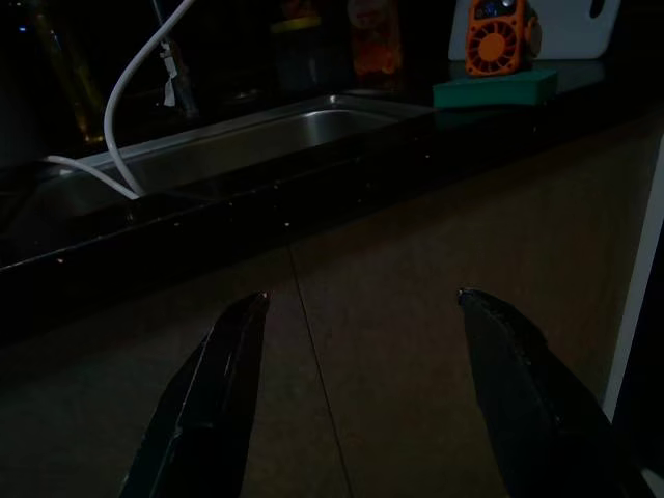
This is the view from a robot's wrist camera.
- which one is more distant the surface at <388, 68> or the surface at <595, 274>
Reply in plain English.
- Comparing how far the surface at <388, 68> and the surface at <595, 274> are from the camera, the farther is the surface at <388, 68>.
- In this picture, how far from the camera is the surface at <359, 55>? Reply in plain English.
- From the lens, the surface at <359, 55> is about 79.2 cm away.
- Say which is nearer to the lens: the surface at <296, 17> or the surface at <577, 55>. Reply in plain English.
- In the depth comparison of the surface at <296, 17> and the surface at <577, 55>, the closer one is the surface at <577, 55>.
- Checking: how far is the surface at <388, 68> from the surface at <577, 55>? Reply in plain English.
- In the real scene, the surface at <388, 68> and the surface at <577, 55> are separated by 30.5 cm, point to point.
